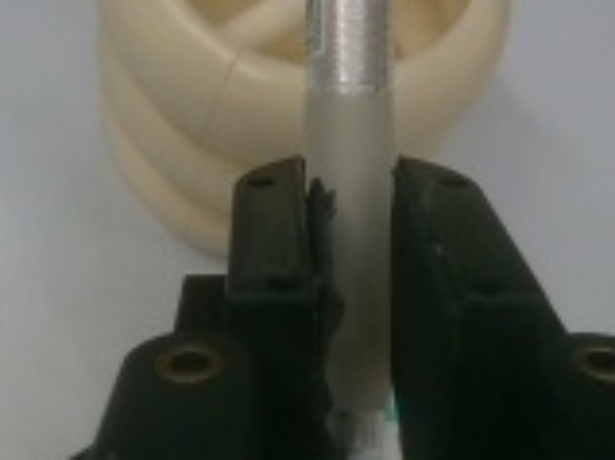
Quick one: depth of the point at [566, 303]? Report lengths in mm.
It's about 280 mm away.
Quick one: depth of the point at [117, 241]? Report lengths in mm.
It's about 258 mm away.
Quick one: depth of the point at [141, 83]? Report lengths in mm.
It's about 188 mm away.
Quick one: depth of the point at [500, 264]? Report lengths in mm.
It's about 79 mm away.
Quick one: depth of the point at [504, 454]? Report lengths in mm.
It's about 78 mm away.
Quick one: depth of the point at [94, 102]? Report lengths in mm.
It's about 273 mm away.
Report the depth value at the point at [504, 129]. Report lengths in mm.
Close to 299 mm.
